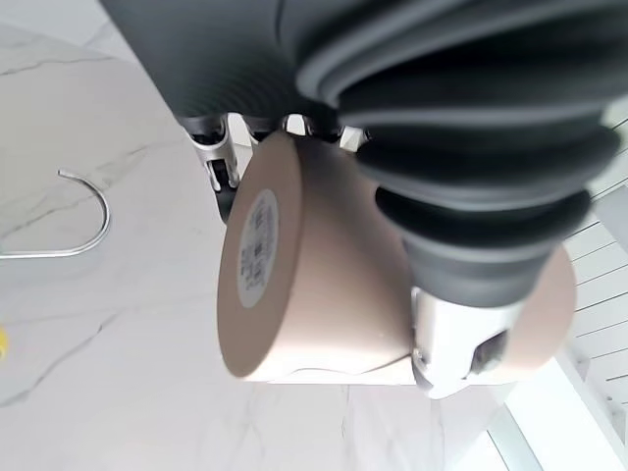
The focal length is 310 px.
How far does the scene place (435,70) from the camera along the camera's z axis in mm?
49

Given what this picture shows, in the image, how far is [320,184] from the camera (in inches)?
3.51

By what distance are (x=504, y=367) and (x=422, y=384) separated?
0.137 ft

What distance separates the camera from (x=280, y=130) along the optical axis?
11.0 centimetres

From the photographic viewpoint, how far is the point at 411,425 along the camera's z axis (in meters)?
0.887

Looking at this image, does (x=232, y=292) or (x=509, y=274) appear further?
(x=232, y=292)

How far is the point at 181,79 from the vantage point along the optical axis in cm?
8.3

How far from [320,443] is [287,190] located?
0.798 metres

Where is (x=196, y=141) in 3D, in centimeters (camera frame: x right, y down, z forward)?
(-5.2, -4.7, 13.0)

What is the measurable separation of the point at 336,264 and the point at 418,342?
0.035 meters

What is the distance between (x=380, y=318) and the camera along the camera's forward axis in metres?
0.091

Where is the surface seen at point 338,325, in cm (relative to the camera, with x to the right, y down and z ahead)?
(0.5, 2.0, 8.7)

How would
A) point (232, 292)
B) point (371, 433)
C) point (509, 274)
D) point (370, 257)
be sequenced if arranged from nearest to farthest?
1. point (509, 274)
2. point (370, 257)
3. point (232, 292)
4. point (371, 433)

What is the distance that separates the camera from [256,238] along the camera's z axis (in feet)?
0.351

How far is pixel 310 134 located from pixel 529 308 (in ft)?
0.343

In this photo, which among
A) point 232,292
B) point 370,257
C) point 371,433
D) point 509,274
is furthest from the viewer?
point 371,433

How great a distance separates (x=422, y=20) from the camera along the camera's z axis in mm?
43

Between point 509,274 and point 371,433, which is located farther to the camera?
point 371,433

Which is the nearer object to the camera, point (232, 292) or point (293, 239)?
point (293, 239)

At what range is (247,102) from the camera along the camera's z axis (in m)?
0.089

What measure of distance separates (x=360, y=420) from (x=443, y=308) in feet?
2.780

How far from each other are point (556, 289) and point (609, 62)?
0.097m

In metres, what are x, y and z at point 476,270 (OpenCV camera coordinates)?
(0.031, 0.003, 0.063)
